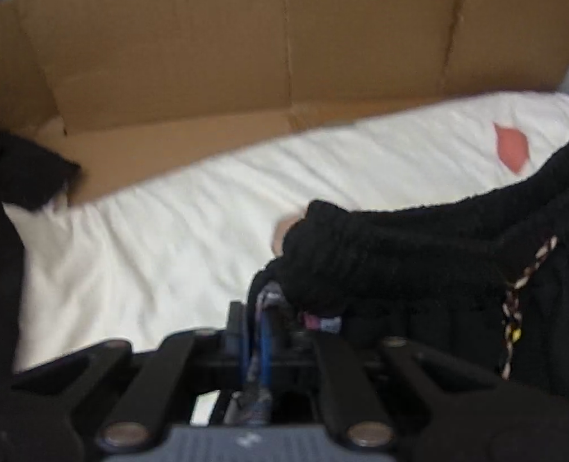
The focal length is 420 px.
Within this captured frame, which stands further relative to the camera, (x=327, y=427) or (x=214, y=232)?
(x=214, y=232)

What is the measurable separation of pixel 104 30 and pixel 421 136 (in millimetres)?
369

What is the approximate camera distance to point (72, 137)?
0.47 meters

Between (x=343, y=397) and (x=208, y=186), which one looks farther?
(x=208, y=186)

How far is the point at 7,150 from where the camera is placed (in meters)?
0.39

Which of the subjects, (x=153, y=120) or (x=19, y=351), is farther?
(x=153, y=120)

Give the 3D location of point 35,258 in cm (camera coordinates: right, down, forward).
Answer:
(-20.4, 2.5, 29.9)

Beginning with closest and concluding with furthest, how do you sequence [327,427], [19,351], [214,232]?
1. [327,427]
2. [19,351]
3. [214,232]

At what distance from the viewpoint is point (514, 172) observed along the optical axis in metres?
0.40

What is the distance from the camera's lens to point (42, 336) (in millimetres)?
276

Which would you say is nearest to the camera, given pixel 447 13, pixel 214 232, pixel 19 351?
pixel 19 351

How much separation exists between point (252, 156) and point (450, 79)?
0.955ft

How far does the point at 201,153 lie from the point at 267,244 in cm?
15.6

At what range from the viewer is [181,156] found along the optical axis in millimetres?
443

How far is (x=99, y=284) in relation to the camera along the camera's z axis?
0.32m

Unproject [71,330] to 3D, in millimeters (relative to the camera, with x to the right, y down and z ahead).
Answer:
(-164, 80, 288)

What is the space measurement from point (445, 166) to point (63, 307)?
0.38 m

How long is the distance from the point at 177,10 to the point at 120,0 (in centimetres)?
6.4

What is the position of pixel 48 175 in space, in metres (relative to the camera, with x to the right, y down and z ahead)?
(-0.259, -0.059, 0.402)

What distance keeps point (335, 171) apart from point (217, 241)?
0.14m

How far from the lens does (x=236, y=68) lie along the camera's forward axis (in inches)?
18.05

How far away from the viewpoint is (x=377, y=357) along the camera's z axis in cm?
9.4

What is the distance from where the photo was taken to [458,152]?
41.8 centimetres
